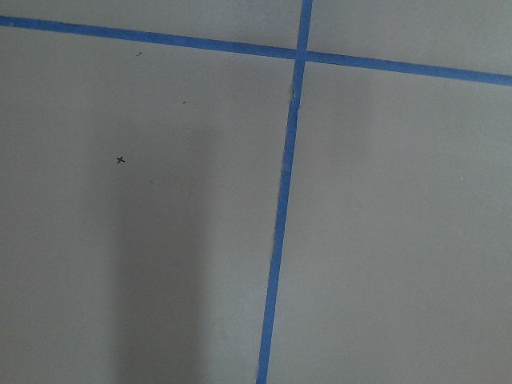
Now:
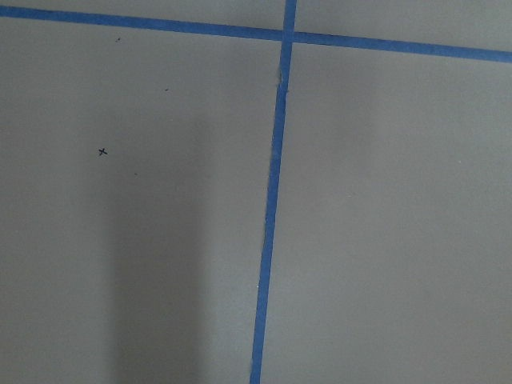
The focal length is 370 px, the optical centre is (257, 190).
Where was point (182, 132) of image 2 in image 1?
[197, 143]
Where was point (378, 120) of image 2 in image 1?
[385, 136]
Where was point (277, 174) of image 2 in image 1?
[287, 186]
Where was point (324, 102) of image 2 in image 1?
[334, 118]
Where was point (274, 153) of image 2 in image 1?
[284, 165]
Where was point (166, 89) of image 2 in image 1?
[184, 101]
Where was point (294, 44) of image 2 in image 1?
[306, 63]
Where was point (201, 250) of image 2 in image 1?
[212, 256]
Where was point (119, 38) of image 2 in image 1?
[140, 52]
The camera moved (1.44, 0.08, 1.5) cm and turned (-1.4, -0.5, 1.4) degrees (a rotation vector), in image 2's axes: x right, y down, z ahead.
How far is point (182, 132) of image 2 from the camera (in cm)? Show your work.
Same point in image 1: (197, 143)
Lens distortion: small
With the camera's turn undone = (197, 143) rotated by (1.4, 0.5, -1.4) degrees = (199, 135)
Shift in x = 199 - 182 = 17 px
Pixels from centre = 199 - 257 = -58 px
Depth = (focal length · move right - pixels from centre · move ahead) / shift = (370 · 1.44 - (-58) · 1.5) / 17 = (532.8 - (-87)) / 17 = 619.8 / 17 = 36.5 cm
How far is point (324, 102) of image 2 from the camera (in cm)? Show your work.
Same point in image 1: (334, 118)
Lens distortion: small
With the camera's turn undone = (334, 118) rotated by (1.4, 0.5, -1.4) degrees = (336, 107)
Shift in x = 336 - 324 = 12 px
Pixels from centre = 336 - 257 = 79 px
Depth = (focal length · move right - pixels from centre · move ahead) / shift = (370 · 1.44 - 79 · 1.5) / 12 = (532.8 - 118.5) / 12 = 414.3 / 12 = 34.5 cm
